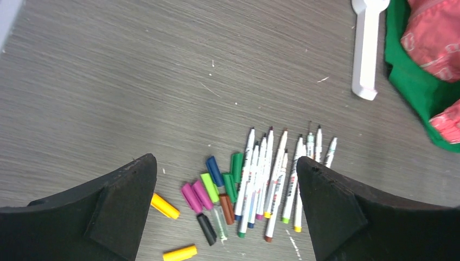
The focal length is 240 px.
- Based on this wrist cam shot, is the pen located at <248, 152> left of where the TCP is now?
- no
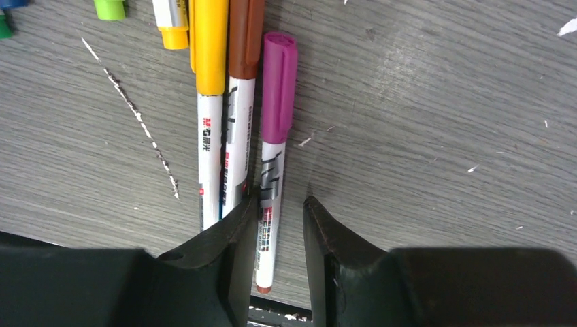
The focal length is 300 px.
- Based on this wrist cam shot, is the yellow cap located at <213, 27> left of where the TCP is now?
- yes
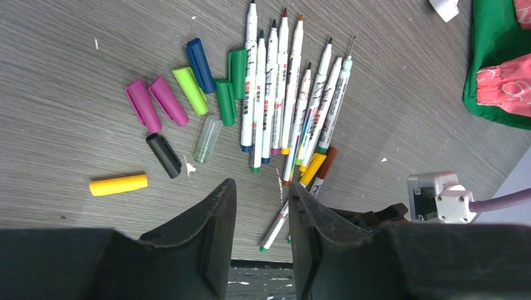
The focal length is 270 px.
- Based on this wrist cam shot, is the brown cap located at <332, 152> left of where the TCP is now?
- no
